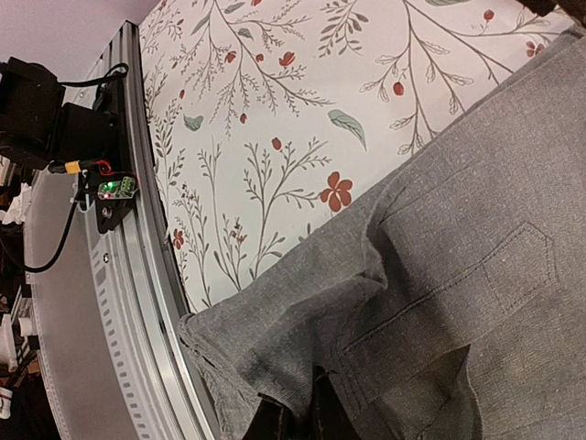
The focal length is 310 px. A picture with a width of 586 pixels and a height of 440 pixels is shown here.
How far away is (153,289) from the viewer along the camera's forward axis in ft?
0.77

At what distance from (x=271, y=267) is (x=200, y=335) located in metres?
0.06

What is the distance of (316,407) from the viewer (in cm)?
6.9

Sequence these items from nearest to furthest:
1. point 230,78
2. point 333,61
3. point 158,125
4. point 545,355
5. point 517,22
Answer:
1. point 545,355
2. point 517,22
3. point 333,61
4. point 230,78
5. point 158,125

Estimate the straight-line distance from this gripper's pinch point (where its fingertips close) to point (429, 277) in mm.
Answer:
68

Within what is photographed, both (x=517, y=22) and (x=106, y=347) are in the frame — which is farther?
(x=106, y=347)

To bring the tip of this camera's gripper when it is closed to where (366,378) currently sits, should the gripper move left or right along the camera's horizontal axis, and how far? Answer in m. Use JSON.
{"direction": "right", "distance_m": 0.032}

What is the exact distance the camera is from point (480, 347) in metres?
0.11

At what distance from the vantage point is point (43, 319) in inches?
16.73

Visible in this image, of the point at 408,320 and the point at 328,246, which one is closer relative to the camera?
the point at 408,320

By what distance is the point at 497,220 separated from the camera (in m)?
0.11

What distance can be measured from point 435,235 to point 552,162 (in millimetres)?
62

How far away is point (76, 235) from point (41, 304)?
25.5 centimetres

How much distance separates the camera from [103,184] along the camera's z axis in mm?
260

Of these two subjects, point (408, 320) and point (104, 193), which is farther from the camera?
point (104, 193)

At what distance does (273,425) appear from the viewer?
0.06 meters

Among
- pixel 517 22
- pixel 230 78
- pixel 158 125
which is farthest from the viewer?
pixel 158 125

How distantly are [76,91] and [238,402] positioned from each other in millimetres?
516

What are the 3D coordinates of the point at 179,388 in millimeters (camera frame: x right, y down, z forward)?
(-91, 134, 211)

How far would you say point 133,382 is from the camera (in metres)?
0.24

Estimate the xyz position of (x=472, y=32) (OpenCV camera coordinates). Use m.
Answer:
(0.094, -0.098, 0.127)

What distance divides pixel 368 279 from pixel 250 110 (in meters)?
0.13

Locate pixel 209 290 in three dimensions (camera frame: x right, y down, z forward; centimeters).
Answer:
(-5.7, 4.8, 20.1)

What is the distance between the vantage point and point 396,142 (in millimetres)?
146

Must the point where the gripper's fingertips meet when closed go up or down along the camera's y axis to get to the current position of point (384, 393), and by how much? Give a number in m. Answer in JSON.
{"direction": "down", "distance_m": 0.029}

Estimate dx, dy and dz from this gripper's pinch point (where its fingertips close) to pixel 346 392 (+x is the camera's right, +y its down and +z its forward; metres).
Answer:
(0.024, 0.032, 0.041)
